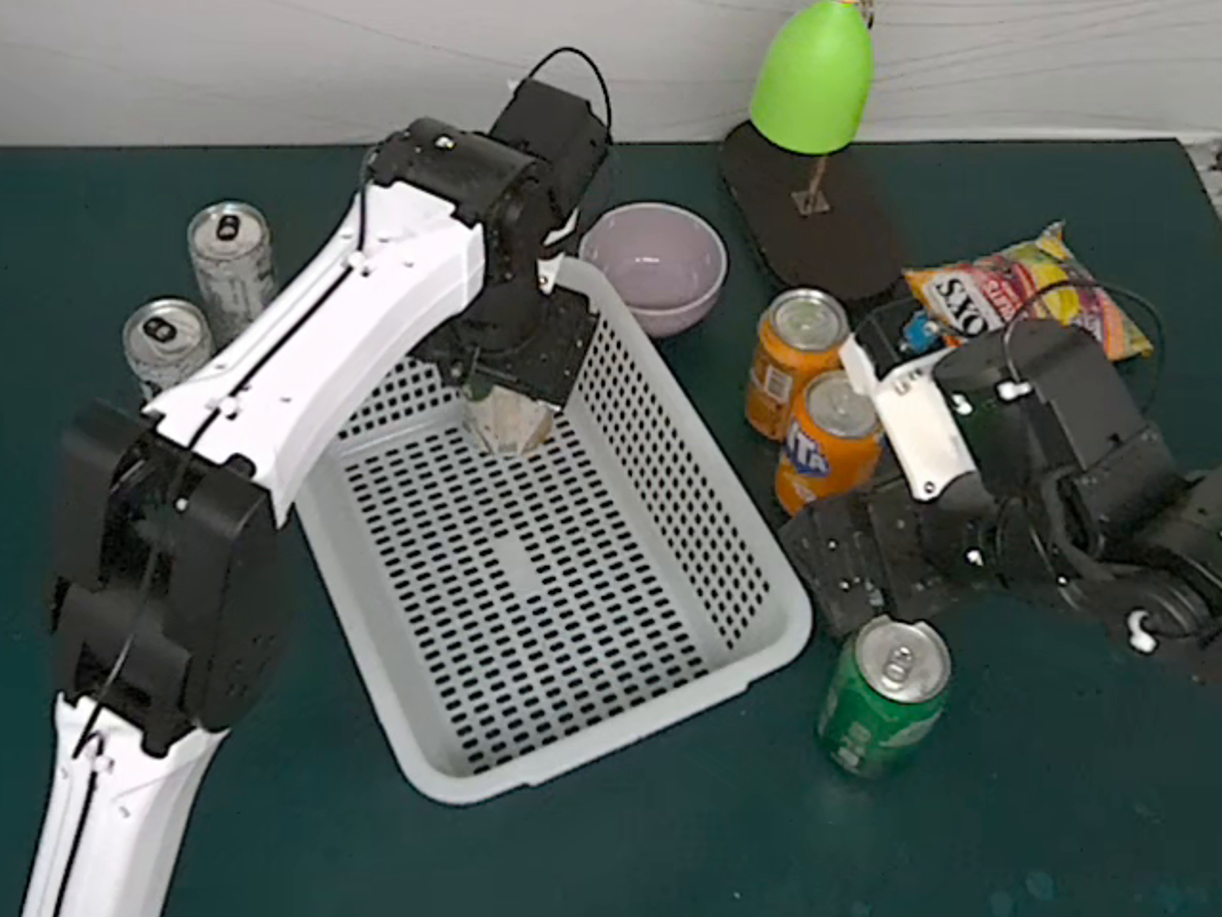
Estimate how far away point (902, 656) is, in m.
0.823
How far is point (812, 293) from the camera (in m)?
0.996
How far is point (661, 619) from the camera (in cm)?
95.3
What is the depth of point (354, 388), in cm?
61.9
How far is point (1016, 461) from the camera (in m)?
0.583
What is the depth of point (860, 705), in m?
0.822
